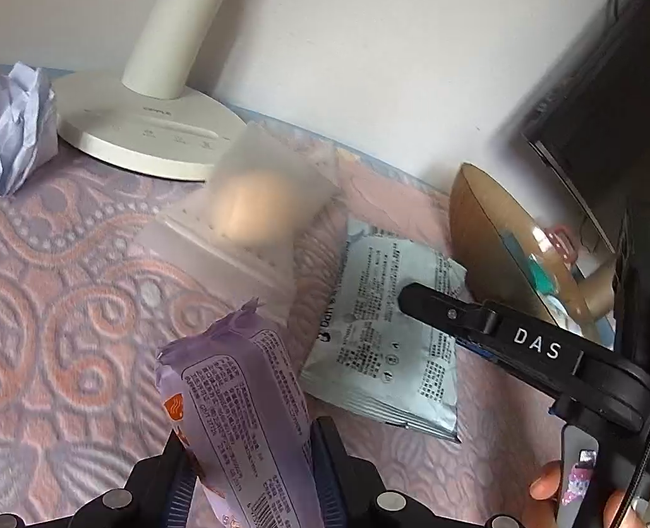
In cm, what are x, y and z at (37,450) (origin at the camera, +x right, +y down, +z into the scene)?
(-9.4, 6.0, 9.1)

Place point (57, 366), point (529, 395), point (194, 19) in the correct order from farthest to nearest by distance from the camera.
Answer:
1. point (529, 395)
2. point (194, 19)
3. point (57, 366)

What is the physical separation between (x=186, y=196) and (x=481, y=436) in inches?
9.89

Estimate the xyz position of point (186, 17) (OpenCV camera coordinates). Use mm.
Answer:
(-86, -179, 223)

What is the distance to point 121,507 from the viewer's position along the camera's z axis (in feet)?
0.189

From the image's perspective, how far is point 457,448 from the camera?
21.8 centimetres

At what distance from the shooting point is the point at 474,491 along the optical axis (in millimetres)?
203

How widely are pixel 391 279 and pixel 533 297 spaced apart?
0.135m

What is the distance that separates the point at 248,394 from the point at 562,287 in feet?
1.630

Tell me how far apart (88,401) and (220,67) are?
330mm

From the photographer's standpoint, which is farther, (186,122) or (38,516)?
(186,122)

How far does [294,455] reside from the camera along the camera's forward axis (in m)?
0.098

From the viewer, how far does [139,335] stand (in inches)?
5.73

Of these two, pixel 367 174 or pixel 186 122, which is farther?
pixel 367 174

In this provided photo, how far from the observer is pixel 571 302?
0.438 meters

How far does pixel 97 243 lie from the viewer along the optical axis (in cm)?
16.1

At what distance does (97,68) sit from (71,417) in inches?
12.53

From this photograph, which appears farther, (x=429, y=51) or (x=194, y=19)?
(x=429, y=51)

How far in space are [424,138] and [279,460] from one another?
47.4 centimetres

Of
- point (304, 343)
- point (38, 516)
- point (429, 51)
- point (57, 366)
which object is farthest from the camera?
point (429, 51)

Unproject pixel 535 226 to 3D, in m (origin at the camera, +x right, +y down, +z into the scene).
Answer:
(0.293, -0.062, 0.481)

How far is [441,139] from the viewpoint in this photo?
0.497 metres

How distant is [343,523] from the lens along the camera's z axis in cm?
6.6
